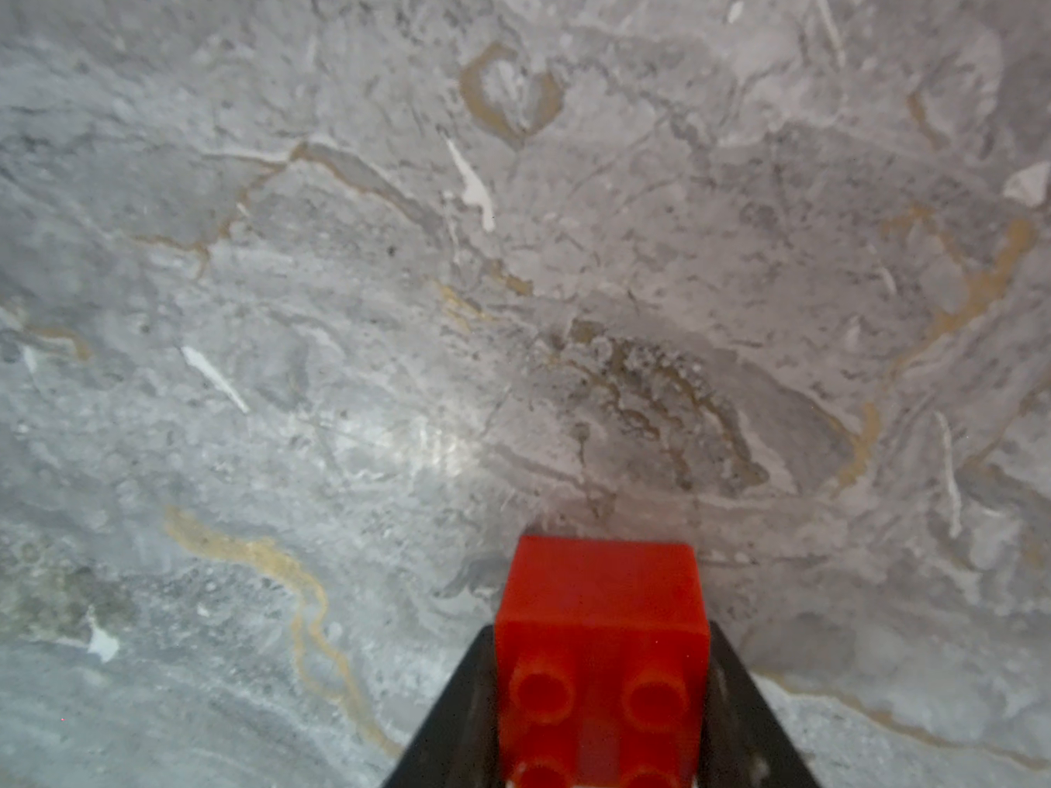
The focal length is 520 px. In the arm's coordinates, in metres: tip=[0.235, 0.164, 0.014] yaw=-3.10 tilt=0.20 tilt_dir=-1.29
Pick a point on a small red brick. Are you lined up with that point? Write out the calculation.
Small red brick: pixel (602, 666)
Where the gripper would land: (605, 656)
Gap right in the picture ≈ 0.000 m
Gap up in the picture ≈ 0.011 m
Picture right, in the arm's axes = (cos(yaw), sin(yaw)) = (cos(-3.10), sin(-3.10)) = (-0.999, -0.042)
Picture up, in the arm's axes = (-sin(yaw), cos(yaw)) = (0.042, -0.999)
Move = gap right * picture right + gap up * picture up = 0.000 * (-0.999, -0.042) + 0.011 * (0.042, -0.999) = (0.000, -0.011) m
Goal = tip + move = (0.235, 0.164) + (0.000, -0.011) = (0.235, 0.153) m
Distance to move = sqrt(0.000^2 + (-0.011)^2) = 0.011 m
Lined up (within 0.02 m)? 0.011 < 0.02, so yes
